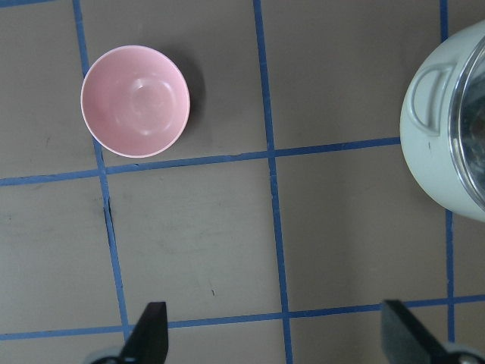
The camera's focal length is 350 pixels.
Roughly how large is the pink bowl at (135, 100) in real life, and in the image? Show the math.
True size: about 13.4 cm
Opposite edges: (135, 45), (135, 157)
Size in the image = 157 - 45 = 112 px
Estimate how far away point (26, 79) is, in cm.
48.3
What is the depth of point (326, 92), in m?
0.47
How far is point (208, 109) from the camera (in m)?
0.48
